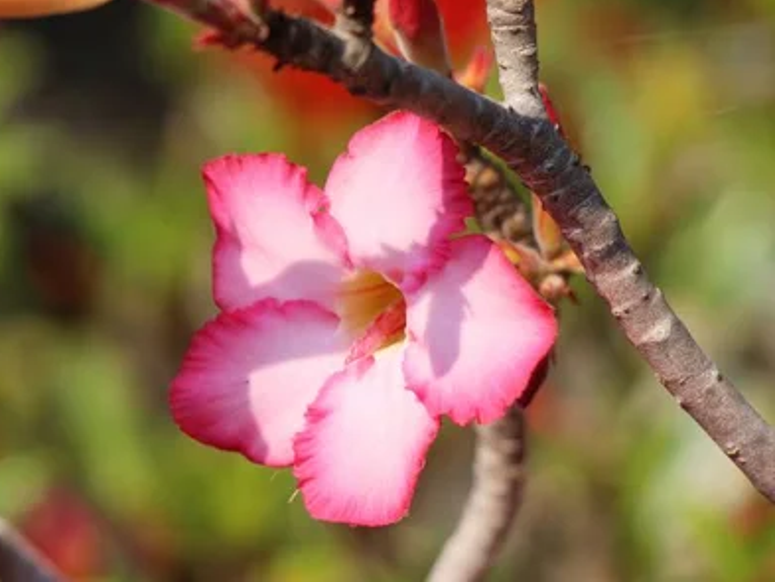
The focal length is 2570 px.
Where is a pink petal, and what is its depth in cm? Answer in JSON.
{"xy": [476, 334], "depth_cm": 37.1}
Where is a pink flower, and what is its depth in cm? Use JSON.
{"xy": [353, 318], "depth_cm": 39.7}
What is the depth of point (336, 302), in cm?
39.8
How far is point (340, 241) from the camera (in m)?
0.391
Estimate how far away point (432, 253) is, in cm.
38.1
